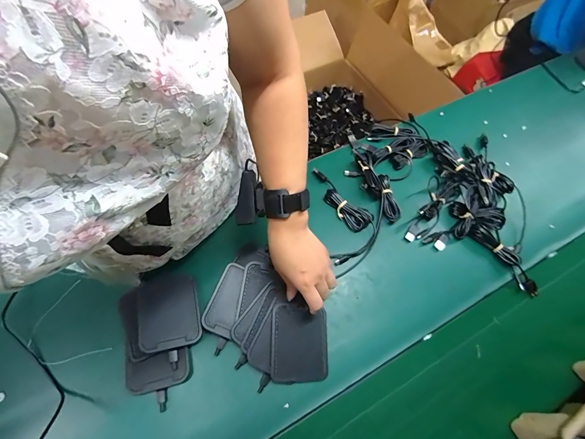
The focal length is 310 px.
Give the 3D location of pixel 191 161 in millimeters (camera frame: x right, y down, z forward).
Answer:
(-76, -43, 230)

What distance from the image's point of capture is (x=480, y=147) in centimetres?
61.5

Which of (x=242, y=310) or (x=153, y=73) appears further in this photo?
(x=242, y=310)

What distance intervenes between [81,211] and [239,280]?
0.29 meters

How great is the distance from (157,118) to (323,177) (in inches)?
15.63

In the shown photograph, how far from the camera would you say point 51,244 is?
18.5cm

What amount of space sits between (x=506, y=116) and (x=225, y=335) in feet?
2.39

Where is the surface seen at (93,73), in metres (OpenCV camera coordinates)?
(-0.093, -0.068, 0.144)

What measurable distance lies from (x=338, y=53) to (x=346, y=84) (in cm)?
11.3

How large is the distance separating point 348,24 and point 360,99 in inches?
10.49

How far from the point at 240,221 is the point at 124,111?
0.25 meters

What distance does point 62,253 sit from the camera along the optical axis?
0.19m

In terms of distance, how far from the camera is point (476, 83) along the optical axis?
3.761 ft

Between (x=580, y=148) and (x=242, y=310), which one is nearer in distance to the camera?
(x=242, y=310)

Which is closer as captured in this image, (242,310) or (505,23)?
(242,310)

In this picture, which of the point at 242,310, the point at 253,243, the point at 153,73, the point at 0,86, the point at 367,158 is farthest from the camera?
the point at 367,158

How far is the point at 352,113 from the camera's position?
3.759 feet

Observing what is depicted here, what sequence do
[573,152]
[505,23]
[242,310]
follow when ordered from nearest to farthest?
[242,310] < [573,152] < [505,23]

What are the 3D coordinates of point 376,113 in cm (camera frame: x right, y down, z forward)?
(30.6, -38.4, 112.2)

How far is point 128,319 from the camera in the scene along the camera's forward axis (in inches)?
16.84

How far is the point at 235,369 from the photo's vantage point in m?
0.43

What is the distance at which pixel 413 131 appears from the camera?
0.62 meters

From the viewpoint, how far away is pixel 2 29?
0.12 m
